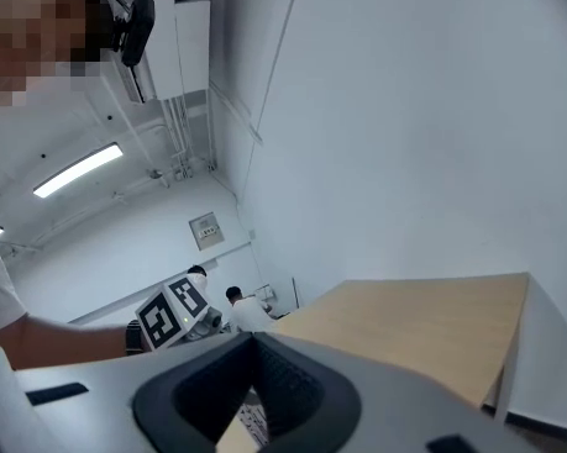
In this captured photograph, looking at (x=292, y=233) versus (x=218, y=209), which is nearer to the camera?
(x=292, y=233)

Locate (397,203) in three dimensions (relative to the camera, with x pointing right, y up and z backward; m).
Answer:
(0.447, 0.097, -0.702)

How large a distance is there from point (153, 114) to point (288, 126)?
163.6cm

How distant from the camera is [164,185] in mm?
2514

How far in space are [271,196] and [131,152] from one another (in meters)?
1.884

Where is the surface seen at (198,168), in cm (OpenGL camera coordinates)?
(-130.6, 94.2, -269.2)

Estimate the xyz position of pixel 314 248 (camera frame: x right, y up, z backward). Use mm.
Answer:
(233, -164, -1399)

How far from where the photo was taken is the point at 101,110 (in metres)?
1.229

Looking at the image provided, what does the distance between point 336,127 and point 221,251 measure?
2319mm

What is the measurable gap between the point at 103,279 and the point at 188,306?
3199 millimetres

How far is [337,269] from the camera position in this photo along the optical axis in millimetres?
1241

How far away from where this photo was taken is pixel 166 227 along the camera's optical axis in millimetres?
2433

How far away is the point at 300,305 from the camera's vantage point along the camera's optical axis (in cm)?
212.0

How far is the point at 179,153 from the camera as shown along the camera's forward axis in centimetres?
213.3

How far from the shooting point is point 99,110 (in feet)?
3.962

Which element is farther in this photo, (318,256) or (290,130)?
(318,256)

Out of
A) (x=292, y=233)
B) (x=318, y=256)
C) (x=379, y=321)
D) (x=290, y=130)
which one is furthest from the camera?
(x=292, y=233)

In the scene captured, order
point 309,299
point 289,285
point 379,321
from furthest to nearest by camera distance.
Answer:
point 289,285 → point 309,299 → point 379,321

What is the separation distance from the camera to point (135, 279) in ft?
7.010

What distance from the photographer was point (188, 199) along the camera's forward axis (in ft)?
8.600

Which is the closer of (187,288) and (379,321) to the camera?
(187,288)

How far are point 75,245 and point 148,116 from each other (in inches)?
94.32

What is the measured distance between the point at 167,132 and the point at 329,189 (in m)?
2.105
